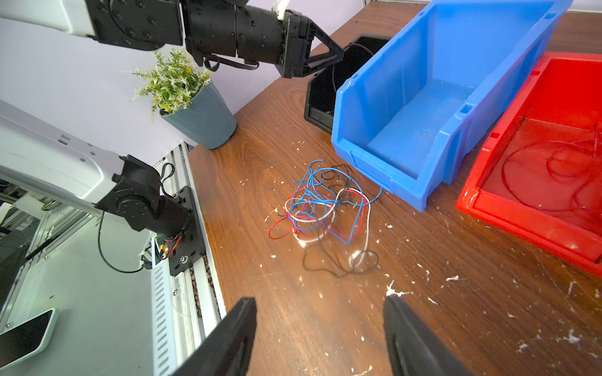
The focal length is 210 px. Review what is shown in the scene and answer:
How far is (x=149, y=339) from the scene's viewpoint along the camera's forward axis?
13.07 inches

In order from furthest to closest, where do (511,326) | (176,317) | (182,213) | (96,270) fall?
(96,270) > (182,213) > (176,317) > (511,326)

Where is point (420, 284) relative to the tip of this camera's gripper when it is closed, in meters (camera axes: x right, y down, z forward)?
(0.121, 0.049, 0.139)

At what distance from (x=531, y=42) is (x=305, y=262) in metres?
0.342

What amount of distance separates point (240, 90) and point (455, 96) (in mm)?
539

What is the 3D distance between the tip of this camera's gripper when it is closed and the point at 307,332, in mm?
190

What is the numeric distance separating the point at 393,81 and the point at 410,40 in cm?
5.5

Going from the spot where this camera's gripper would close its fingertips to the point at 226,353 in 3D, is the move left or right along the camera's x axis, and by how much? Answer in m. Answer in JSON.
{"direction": "left", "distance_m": 0.028}

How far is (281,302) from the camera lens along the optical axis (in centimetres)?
28.1

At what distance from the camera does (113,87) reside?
49.7 centimetres

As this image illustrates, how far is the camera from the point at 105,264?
0.479 m

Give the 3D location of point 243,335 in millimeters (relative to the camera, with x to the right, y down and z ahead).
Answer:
(-26, 52, 81)

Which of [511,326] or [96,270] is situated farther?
[96,270]

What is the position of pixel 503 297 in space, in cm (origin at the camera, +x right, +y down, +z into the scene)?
(18.7, 9.8, 20.4)

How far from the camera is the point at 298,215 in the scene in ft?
1.131

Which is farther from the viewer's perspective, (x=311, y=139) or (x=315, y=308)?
(x=311, y=139)

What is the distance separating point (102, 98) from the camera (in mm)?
497

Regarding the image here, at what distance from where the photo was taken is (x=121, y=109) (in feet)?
1.724

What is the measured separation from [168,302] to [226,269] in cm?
11.8

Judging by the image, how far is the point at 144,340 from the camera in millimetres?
335

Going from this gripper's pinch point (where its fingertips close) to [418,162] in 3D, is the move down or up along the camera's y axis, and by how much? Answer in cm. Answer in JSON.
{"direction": "up", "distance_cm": 8.8}

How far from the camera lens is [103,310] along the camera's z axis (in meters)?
0.406

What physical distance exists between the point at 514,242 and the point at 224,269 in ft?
1.259

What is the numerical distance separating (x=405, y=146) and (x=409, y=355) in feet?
1.033

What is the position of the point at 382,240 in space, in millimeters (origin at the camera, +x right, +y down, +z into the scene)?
(94, 62, 276)

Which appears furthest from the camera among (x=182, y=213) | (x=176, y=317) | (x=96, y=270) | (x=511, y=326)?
(x=96, y=270)
